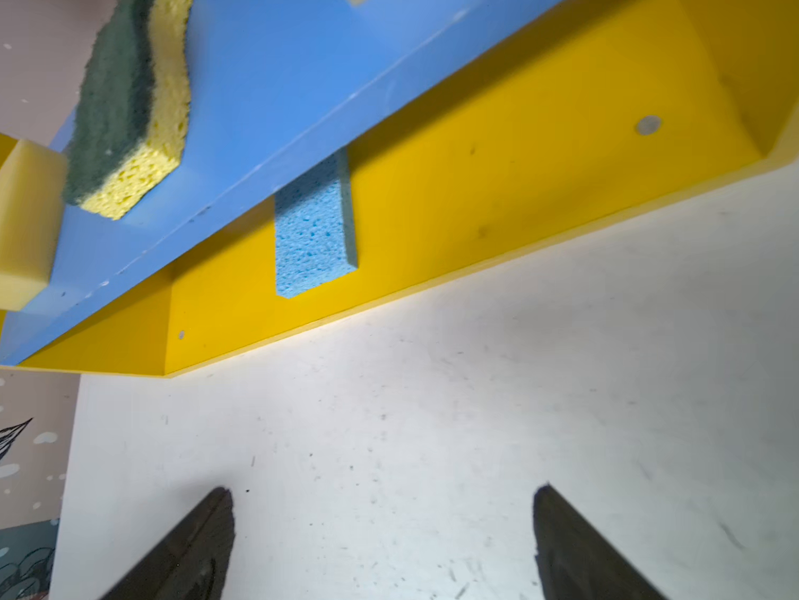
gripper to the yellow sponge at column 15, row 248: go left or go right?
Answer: Left
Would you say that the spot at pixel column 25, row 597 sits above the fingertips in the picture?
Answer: No
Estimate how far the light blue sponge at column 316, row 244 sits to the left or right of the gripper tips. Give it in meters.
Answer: 0.053m left
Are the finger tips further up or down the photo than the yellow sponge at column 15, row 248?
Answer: Down
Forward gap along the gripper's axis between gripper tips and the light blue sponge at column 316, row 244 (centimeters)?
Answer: 19.9cm
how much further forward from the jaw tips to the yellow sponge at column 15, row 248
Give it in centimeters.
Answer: 15.7cm
